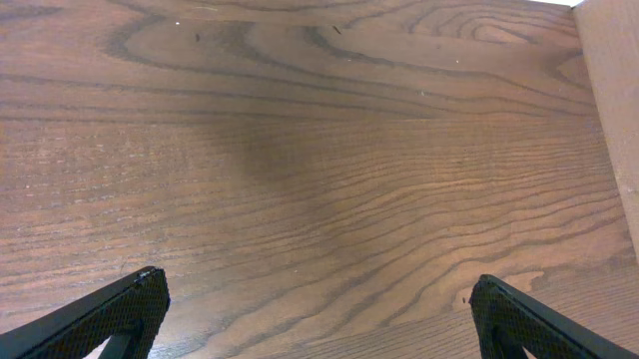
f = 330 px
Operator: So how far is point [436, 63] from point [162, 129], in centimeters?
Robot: Just about 28.7 centimeters.
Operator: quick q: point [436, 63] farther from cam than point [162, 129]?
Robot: Yes
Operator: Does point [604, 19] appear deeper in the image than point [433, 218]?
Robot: Yes
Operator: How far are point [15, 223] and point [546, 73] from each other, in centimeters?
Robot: Straight line: 55.7 centimeters.
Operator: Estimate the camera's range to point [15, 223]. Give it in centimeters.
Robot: That's 22.0 centimeters.
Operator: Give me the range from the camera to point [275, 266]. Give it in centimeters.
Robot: The camera is 26.6 centimeters from point [275, 266].
